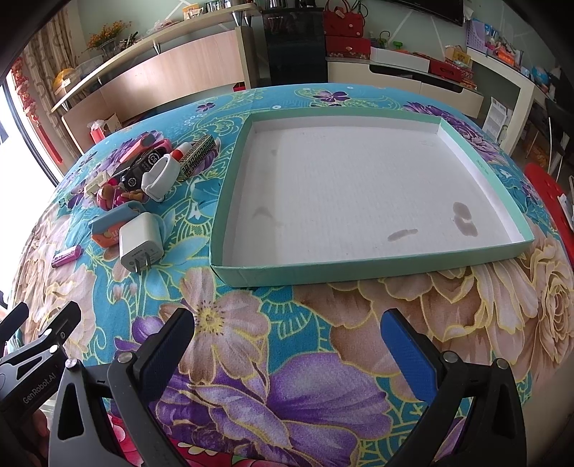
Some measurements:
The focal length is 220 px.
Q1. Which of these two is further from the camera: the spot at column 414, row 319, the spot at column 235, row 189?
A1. spot at column 235, row 189

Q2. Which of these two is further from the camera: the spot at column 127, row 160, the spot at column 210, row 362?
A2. spot at column 127, row 160

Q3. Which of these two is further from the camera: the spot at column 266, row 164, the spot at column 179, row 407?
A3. spot at column 266, row 164

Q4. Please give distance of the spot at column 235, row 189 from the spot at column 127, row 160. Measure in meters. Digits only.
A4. 0.219

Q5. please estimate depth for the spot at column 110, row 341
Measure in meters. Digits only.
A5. 0.132

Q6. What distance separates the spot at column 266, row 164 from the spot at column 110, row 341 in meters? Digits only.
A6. 0.235

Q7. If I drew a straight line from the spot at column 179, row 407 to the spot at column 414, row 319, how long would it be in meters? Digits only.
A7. 0.170

